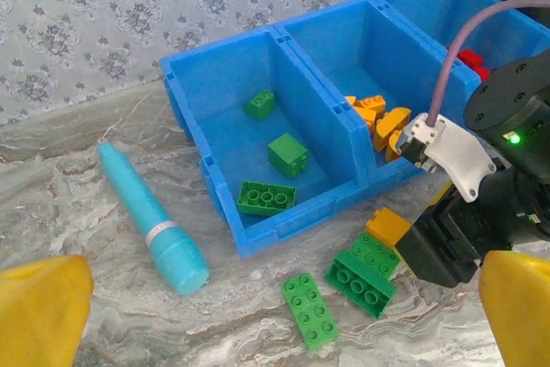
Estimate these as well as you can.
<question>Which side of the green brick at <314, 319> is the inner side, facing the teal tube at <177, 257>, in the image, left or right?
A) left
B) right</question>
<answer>A)</answer>
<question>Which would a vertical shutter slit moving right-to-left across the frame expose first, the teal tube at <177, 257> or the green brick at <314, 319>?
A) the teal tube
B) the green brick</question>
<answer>B)</answer>
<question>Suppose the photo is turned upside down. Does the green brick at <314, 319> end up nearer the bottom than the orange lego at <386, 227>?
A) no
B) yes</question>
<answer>A)</answer>
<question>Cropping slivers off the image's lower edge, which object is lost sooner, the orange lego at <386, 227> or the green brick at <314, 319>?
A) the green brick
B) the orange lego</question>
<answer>A)</answer>
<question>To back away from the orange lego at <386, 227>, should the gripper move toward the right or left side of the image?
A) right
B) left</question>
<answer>B)</answer>
